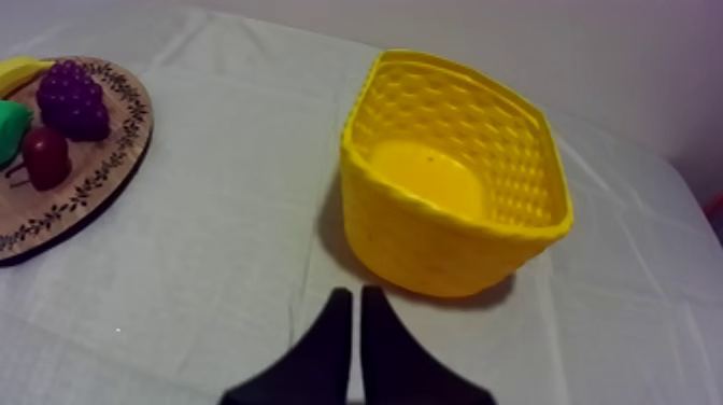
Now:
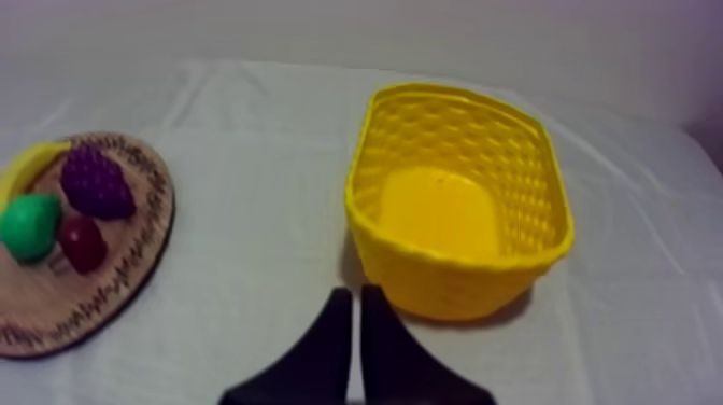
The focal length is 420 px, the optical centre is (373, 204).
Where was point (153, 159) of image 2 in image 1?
[136, 90]
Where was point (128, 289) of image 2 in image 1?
[85, 209]
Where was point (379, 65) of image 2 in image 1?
[379, 45]
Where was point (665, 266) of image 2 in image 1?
[644, 282]
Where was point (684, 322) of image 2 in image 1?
[661, 339]
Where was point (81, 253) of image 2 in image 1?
[42, 166]
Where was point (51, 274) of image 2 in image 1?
[6, 185]
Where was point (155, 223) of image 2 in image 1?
[128, 149]
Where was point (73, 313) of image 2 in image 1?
[21, 228]
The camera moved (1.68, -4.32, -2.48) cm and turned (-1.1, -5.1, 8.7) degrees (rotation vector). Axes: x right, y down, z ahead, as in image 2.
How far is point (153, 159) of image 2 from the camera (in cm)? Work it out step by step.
In image 1: (136, 90)
Lens distortion: too large to triangulate
Depth by eye: about 42.6 cm
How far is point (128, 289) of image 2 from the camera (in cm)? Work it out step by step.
In image 1: (85, 209)
Lens distortion: too large to triangulate
Depth by eye: about 31.7 cm
